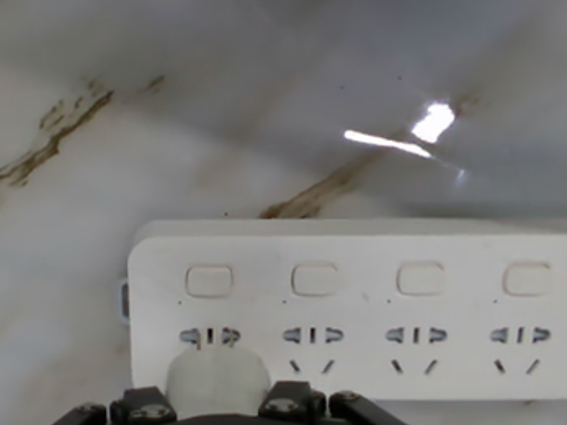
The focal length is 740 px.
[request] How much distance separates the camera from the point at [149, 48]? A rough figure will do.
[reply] The point at [149, 48] sits about 0.29 metres away.
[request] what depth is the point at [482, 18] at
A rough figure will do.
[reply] Estimated at 0.30 metres.
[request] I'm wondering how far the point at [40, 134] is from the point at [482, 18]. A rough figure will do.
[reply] Roughly 0.19 metres in a straight line.
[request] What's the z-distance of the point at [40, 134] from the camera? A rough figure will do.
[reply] It's roughly 0.30 metres from the lens.
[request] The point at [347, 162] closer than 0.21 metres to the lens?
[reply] nope
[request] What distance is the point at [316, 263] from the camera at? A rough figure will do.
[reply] It's about 0.30 metres away.
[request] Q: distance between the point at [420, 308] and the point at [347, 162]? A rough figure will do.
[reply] They're about 0.07 metres apart.
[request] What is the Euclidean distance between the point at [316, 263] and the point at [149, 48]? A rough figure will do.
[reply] They're about 0.11 metres apart.
